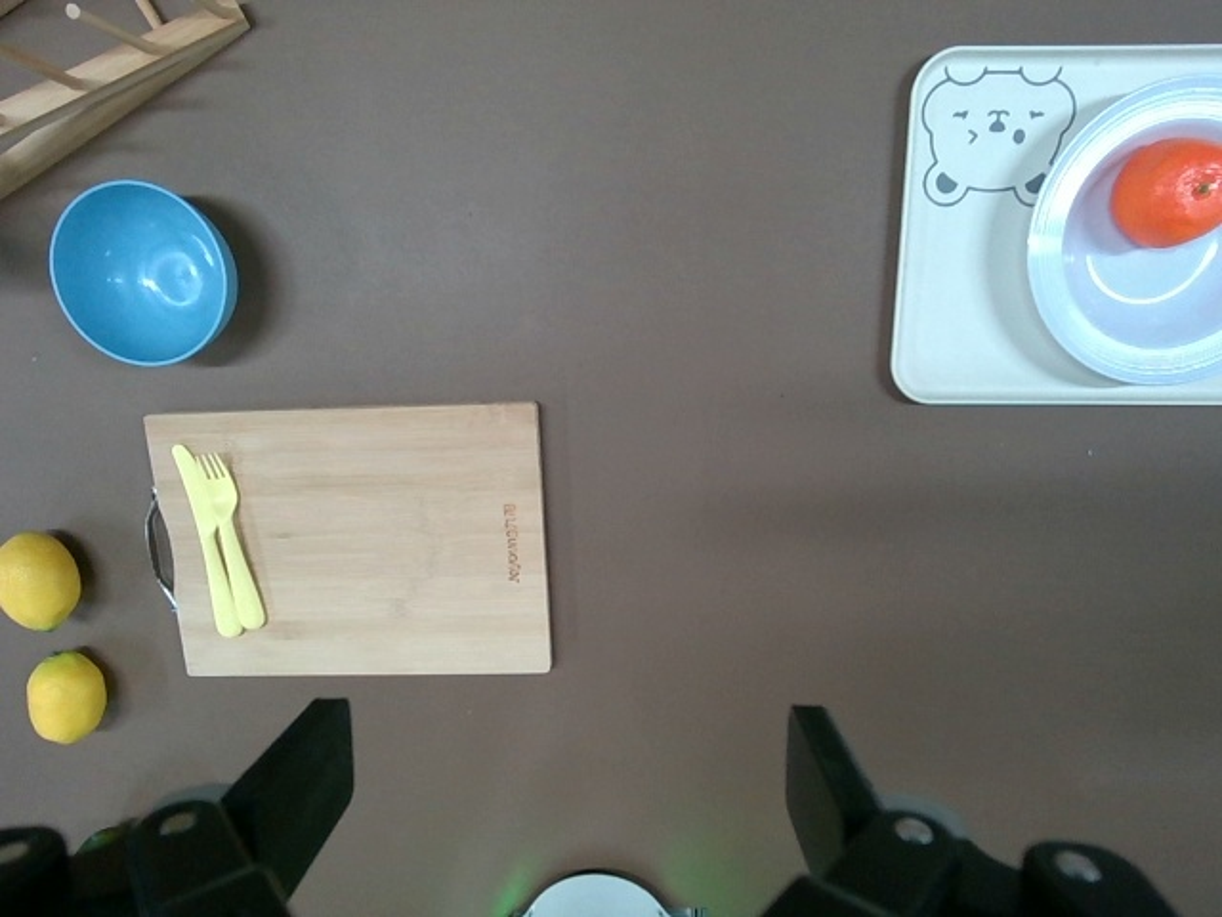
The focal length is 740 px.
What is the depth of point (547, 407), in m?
0.615
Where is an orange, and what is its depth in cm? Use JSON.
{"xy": [1169, 186], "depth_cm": 52.0}
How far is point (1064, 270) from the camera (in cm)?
58.2
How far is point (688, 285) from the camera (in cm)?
59.3
